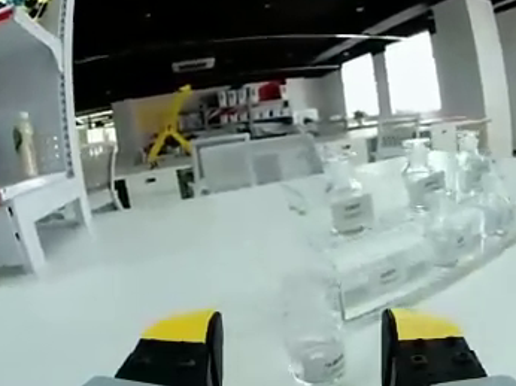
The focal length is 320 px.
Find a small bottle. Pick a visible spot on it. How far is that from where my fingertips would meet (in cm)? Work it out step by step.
Where the fingertips would meet: pixel (294, 279), depth: about 12.4 cm
Small bottle: pixel (421, 179), depth: about 36.7 cm
Ahead = object depth - fingertip depth = 36.7 - 12.4 = 24.3 cm
Right of the fingertips: about 15.1 cm
Down from the fingertips: about -2.4 cm
Total distance = sqrt(ahead^2 + right^2 + down^2) = sqrt(24.3^2 + 15.1^2 + (-2.4)^2) = 28.7 cm
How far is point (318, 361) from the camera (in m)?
0.18
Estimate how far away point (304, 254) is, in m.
0.47
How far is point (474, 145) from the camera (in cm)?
42.6
